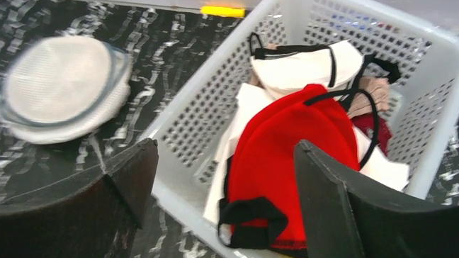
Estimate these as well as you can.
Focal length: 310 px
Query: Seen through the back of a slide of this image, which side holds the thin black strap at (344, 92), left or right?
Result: left
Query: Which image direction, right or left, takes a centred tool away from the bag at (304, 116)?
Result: left
